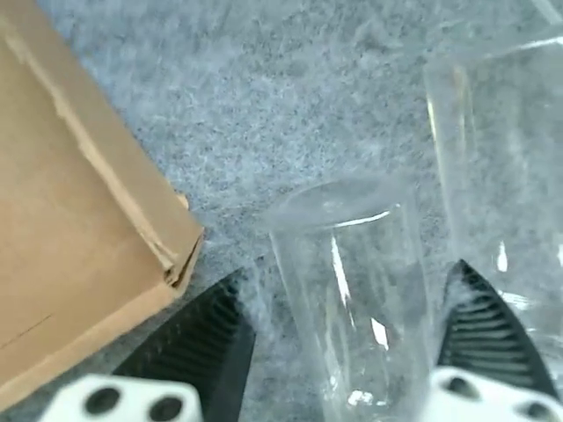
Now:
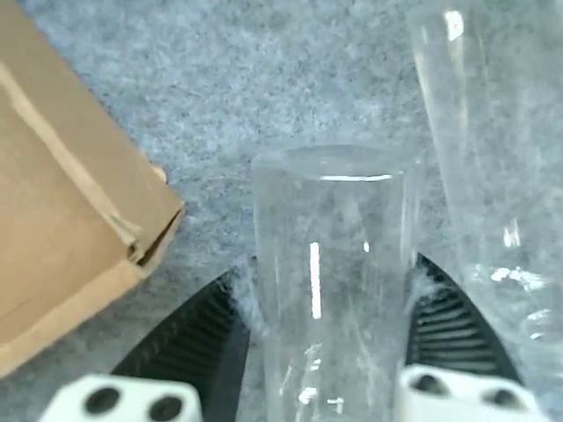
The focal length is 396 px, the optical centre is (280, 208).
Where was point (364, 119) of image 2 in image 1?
[366, 157]
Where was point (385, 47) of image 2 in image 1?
[387, 95]
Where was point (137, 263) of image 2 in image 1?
[172, 285]
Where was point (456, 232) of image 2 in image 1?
[445, 258]
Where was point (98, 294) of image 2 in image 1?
[138, 310]
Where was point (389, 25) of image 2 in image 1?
[390, 78]
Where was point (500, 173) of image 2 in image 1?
[484, 207]
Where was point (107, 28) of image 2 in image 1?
[145, 70]
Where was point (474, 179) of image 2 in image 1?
[461, 212]
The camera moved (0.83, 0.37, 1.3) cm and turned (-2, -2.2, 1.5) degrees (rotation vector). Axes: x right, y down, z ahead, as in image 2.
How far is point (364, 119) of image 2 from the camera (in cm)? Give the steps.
Match in image 1: (366, 157)
Lens distortion: small
Corrected for the turn = (366, 157) rotated by (2, 2.2, -1.5) degrees = (381, 140)
Parallax in y = 140 - 119 = 21 px
Pixels from centre = 140 - 208 = -68 px
Depth = (focal length * move down - pixels from centre * move ahead) / parallax = (396 * 0.37 - (-68) * 1.3) / 21 = (146.52 - (-88.4)) / 21 = 234.92 / 21 = 11.2 cm
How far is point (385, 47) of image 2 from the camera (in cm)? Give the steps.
Match in image 1: (387, 95)
Lens distortion: small
Corrected for the turn = (387, 95) rotated by (2, 2.2, -1.5) degrees = (401, 75)
Parallax in y = 75 - 47 = 28 px
Pixels from centre = 75 - 208 = -133 px
Depth = (focal length * move down - pixels from centre * move ahead) / parallax = (396 * 0.37 - (-133) * 1.3) / 28 = (146.52 - (-172.9)) / 28 = 319.42 / 28 = 11.4 cm
